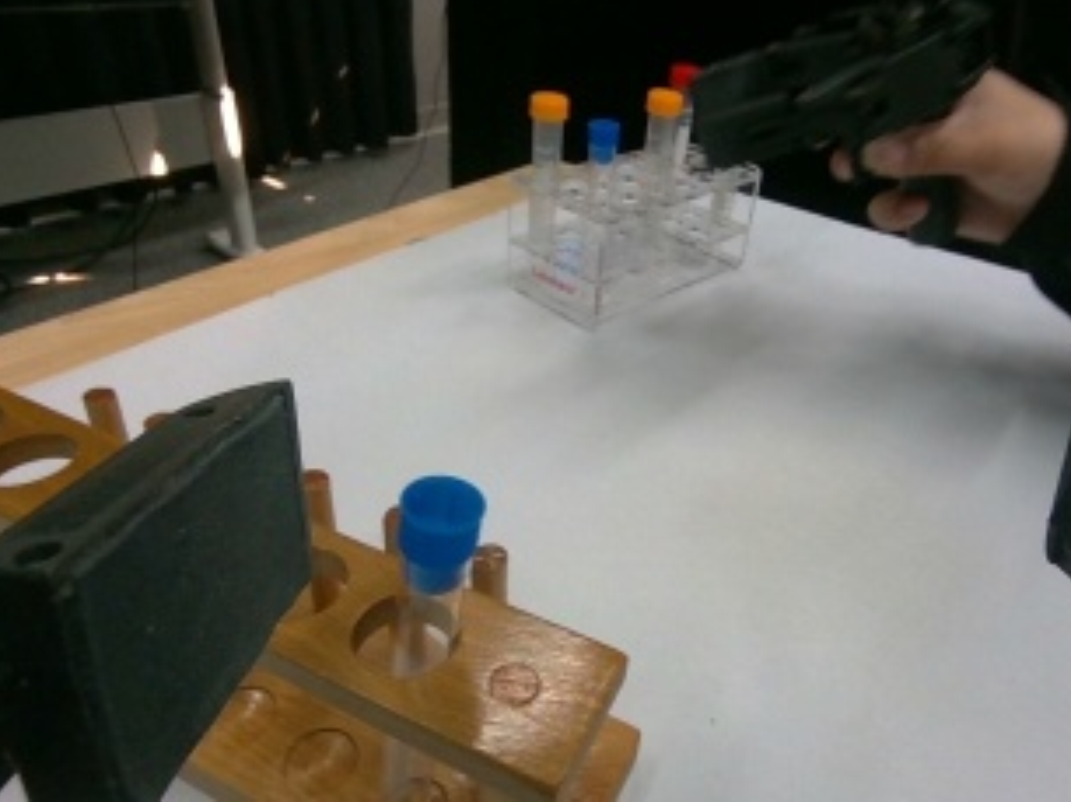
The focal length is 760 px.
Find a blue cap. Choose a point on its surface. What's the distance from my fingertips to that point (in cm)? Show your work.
Where the fingertips would meet: pixel (670, 433), depth: about 11.4 cm
Blue cap: pixel (442, 506), depth: about 14.7 cm
Ahead = object depth - fingertip depth = 14.7 - 11.4 = 3.3 cm
Right of the fingertips: about -4.1 cm
Down from the fingertips: about 1.6 cm
Total distance = sqrt(ahead^2 + right^2 + down^2) = sqrt(3.3^2 + (-4.1)^2 + 1.6^2) = 5.5 cm
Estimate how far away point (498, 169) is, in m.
1.697
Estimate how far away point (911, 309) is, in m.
0.515
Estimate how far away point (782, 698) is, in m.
0.257
